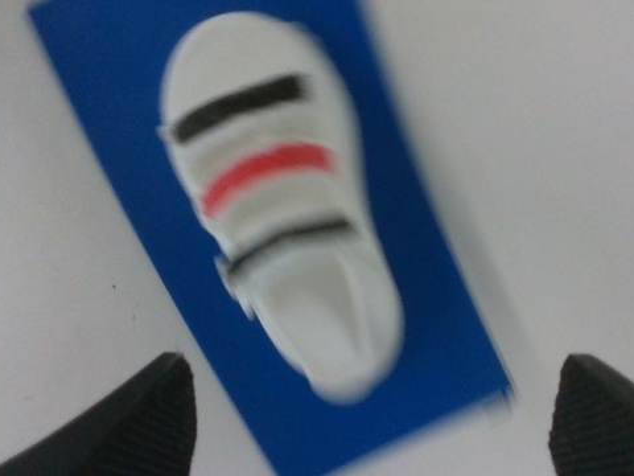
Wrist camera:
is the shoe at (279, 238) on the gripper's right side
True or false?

false

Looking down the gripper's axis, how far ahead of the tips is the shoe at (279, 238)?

0.076m

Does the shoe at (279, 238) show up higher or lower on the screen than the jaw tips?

higher

